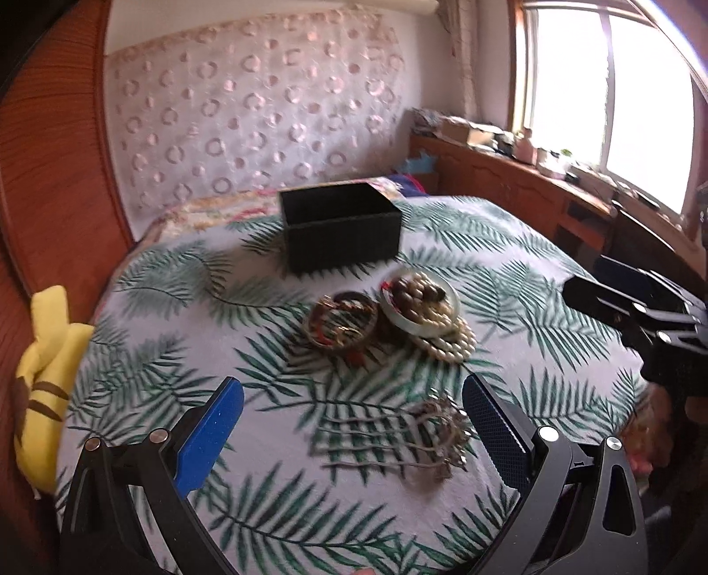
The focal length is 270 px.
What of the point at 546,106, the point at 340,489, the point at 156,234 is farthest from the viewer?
the point at 546,106

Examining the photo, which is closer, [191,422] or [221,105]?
[191,422]

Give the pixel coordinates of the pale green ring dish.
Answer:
(418, 303)

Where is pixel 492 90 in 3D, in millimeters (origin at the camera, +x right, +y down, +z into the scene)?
(1068, -1621, 1420)

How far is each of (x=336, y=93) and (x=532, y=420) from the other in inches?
87.95

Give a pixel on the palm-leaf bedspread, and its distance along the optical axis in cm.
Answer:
(509, 248), 34.6 cm

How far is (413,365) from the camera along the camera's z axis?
201mm

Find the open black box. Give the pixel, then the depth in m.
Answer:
(341,230), 0.268 m

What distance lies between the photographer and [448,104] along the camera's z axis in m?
1.78

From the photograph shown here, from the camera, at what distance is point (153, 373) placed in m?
0.18

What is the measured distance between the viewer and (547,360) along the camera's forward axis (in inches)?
7.75

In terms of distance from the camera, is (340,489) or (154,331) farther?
(154,331)

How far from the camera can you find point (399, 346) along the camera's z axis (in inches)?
8.48

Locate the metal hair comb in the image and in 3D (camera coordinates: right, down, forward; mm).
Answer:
[451, 435], at (64, 88, 155)

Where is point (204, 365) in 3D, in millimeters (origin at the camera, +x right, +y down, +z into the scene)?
(-123, 53, 196)

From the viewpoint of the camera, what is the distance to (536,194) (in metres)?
1.11

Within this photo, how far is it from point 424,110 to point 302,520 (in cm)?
248.5

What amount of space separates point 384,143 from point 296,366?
2.26m

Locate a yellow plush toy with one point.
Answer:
(38, 376)

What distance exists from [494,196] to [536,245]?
1315mm

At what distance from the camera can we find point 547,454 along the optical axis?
0.169ft

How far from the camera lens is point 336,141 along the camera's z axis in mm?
1883
